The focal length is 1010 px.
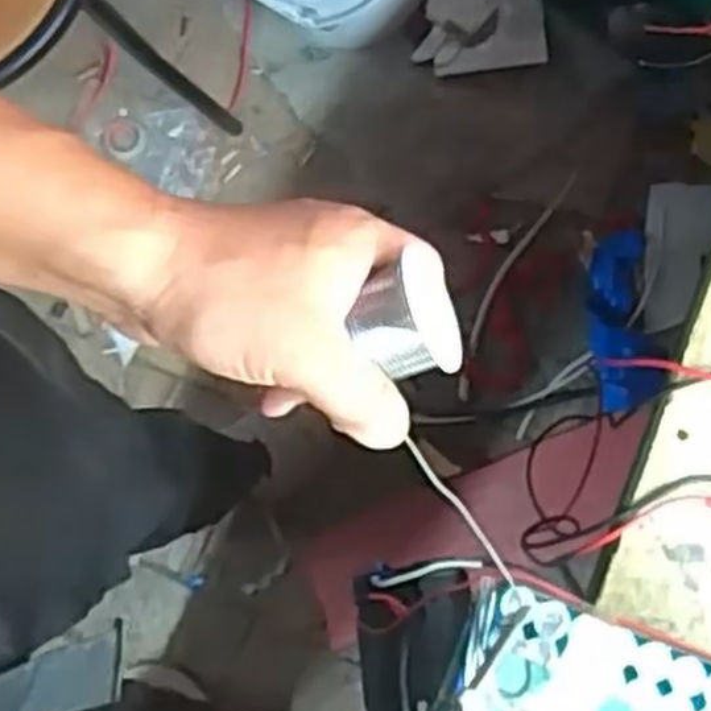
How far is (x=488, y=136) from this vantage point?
1.36 metres

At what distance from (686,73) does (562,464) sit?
21.65 inches

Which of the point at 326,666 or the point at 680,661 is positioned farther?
the point at 326,666

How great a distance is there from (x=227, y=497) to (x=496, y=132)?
586mm

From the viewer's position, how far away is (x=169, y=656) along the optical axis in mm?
1349

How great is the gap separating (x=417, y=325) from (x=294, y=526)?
1.01 metres

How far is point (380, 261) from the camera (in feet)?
1.39

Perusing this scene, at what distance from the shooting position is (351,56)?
1.43 metres

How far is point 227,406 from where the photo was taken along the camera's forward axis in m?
1.41

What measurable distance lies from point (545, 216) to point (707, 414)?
0.78 meters

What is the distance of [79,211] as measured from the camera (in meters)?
0.37

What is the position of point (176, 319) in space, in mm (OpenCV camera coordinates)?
(-64, -14, 386)

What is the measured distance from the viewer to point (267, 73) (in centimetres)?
144.2

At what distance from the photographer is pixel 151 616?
1.36 metres

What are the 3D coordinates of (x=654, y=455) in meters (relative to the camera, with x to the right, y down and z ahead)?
(0.181, 0.060, 0.607)

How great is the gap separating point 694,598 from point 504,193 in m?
0.84

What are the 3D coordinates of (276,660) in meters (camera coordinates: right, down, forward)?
(-0.089, 0.367, 1.338)

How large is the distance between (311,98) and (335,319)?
1.10 m

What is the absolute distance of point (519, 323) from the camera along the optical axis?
134.3 centimetres
